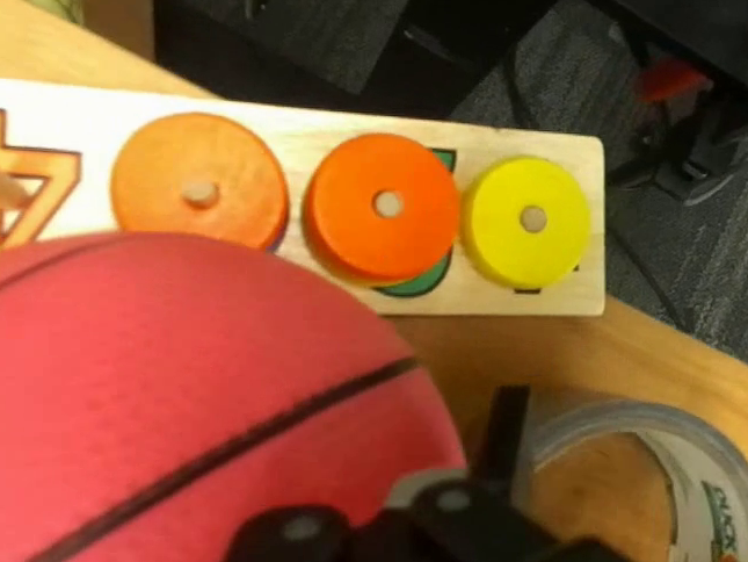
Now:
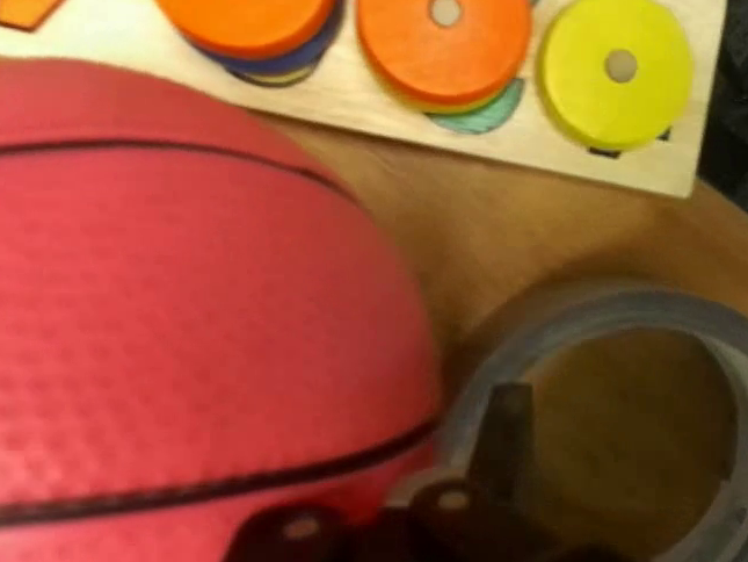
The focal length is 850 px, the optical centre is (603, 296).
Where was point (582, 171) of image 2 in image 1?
[511, 310]
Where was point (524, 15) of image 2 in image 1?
[451, 193]
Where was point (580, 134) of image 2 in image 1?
[506, 279]
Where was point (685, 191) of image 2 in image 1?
[600, 308]
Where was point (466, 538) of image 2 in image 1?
on the gripper
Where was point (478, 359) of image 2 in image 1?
hidden
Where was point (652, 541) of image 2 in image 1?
out of view
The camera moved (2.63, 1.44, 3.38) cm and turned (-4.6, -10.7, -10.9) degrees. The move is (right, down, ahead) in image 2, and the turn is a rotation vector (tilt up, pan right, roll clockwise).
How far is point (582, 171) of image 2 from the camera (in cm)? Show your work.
Match in image 1: (511, 310)
Lens distortion: small
With the camera's turn undone = (511, 310) rotated by (4.6, 10.7, 10.9) degrees = (675, 239)
Parallax in x = 675 - 582 = 93 px
Pixels from centre = 675 - 603 = 72 px
Depth = (focal length * move right - pixels from centre * move ahead) / parallax = (850 * 2.63 - 72 * 3.38) / 93 = (2235.5 - 243.36) / 93 = 1992.14 / 93 = 21.4 cm
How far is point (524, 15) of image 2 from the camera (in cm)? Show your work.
Match in image 1: (451, 193)
Lens distortion: small
With the camera's turn undone = (451, 193) rotated by (4.6, 10.7, 10.9) degrees = (638, 113)
Parallax in x = 638 - 524 = 114 px
Pixels from centre = 638 - 603 = 35 px
Depth = (focal length * move right - pixels from centre * move ahead) / parallax = (850 * 2.63 - 35 * 3.38) / 114 = (2235.5 - 118.3) / 114 = 2117.2 / 114 = 18.6 cm
